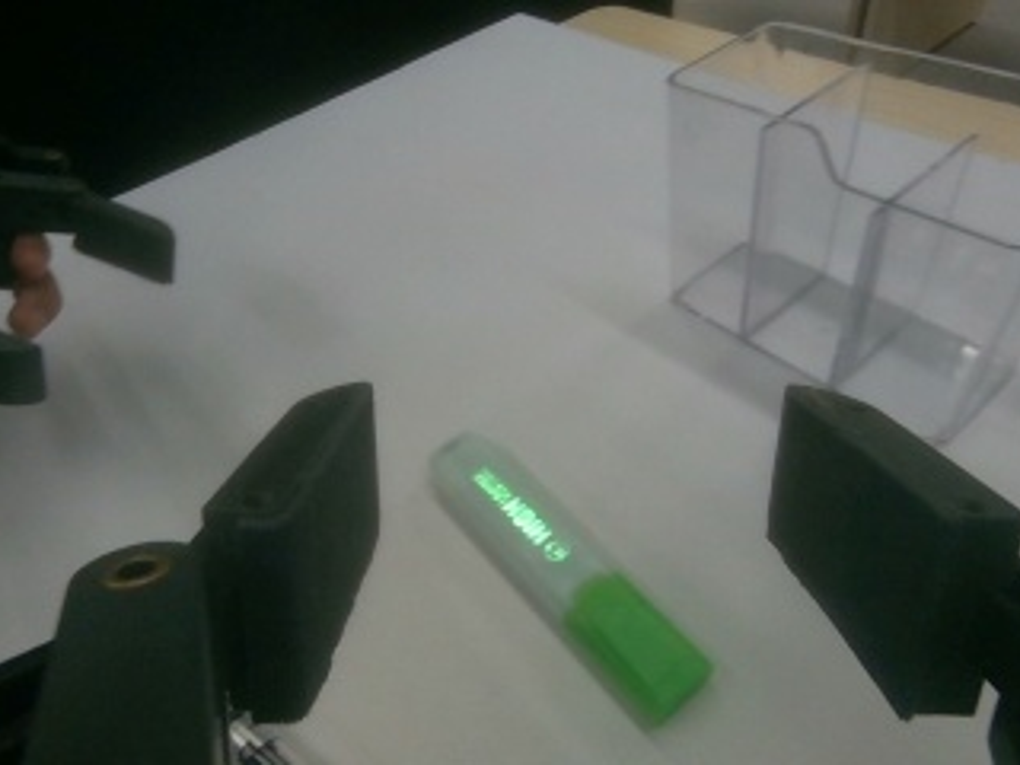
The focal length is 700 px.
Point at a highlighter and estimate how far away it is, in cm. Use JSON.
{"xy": [651, 664], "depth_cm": 19.4}
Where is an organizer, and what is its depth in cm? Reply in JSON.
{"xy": [833, 278], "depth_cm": 23.3}
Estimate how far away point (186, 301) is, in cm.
37.2
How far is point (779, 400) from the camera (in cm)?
26.8
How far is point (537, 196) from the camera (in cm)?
39.2
